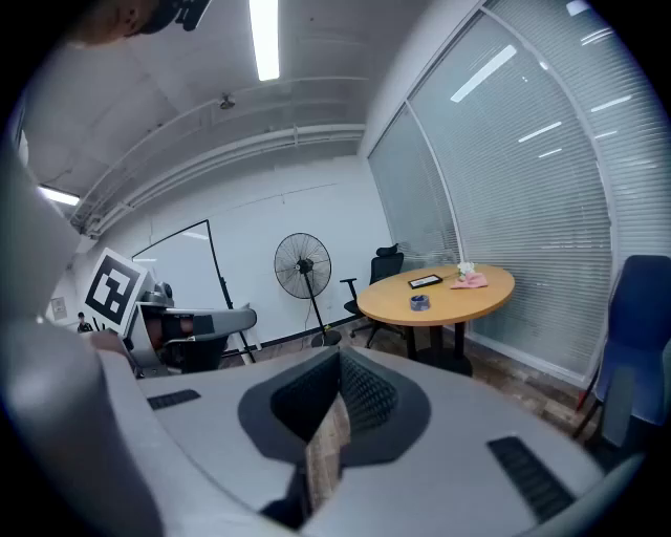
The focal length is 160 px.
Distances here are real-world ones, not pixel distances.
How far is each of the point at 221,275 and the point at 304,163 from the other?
201.6 centimetres

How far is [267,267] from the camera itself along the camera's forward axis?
6.710ft

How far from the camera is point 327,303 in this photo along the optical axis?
7.434 feet

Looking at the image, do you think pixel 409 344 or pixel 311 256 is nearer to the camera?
pixel 409 344

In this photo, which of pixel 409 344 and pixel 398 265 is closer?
pixel 409 344

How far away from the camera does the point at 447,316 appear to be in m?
0.52

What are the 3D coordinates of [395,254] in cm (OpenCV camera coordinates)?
(70.6, -19.4, 188.6)

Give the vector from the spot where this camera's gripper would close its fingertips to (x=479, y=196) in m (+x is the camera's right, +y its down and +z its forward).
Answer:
(0.974, -0.557, 0.709)

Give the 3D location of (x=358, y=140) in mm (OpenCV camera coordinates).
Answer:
(293, -1957, 1983)

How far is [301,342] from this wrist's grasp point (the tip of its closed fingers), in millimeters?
2218

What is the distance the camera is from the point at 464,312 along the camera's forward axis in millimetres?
497

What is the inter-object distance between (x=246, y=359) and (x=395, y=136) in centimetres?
294.3

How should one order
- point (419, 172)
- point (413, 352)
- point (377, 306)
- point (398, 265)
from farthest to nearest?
point (398, 265), point (419, 172), point (413, 352), point (377, 306)

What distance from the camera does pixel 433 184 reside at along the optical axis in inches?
46.30

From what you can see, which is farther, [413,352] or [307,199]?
[307,199]

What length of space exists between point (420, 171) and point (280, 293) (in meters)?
2.17

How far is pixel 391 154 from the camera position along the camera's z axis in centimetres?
152.4

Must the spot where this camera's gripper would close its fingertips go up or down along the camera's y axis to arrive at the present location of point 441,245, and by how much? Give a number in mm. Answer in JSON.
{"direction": "up", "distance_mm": 279}

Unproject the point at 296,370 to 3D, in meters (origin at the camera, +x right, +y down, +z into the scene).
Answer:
(-0.023, 0.055, 0.077)

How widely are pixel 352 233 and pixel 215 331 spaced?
2151 millimetres

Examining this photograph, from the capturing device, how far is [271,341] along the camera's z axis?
209.0 centimetres

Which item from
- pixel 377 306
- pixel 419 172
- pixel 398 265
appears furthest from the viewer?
pixel 398 265

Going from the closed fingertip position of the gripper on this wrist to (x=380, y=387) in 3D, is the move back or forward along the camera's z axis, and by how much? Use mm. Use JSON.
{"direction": "back", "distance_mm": 39}

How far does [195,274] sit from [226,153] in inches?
59.56

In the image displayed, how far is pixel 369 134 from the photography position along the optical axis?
169.6 cm

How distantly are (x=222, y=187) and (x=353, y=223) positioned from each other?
6.654 ft

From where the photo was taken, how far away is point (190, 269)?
4.181ft
